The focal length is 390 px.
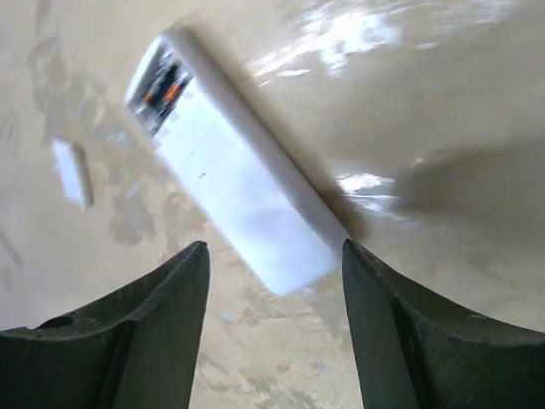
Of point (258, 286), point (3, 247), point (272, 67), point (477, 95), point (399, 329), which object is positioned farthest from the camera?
point (3, 247)

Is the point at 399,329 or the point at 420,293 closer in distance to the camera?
the point at 399,329

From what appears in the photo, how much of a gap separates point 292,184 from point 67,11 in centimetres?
16.9

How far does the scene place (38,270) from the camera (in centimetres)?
41.2

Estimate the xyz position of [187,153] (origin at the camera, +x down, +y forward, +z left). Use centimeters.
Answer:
(-2.4, 18.9, 4.1)

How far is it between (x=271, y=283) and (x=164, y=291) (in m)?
0.101

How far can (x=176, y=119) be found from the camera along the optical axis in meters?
0.185

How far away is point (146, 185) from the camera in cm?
24.7

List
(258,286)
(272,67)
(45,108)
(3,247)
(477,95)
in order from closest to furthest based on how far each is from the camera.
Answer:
(477,95) < (272,67) < (258,286) < (45,108) < (3,247)

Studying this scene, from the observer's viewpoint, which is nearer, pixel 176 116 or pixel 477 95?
pixel 477 95

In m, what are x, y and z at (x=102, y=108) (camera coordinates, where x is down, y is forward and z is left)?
(-0.058, 0.239, 0.103)

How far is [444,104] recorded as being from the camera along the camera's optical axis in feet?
0.441

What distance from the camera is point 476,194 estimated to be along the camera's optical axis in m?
0.141

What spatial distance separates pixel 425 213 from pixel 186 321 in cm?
9.9

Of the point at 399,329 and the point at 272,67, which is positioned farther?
the point at 272,67

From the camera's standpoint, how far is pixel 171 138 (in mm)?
192

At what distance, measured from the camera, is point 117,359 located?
66mm

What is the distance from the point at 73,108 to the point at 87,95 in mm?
21

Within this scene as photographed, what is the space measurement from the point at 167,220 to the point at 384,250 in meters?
0.140

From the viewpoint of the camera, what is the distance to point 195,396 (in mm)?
333

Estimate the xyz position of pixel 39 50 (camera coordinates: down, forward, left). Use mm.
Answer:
(-98, 250, 149)

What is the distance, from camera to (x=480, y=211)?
5.61 inches

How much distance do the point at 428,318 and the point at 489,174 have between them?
7.7cm
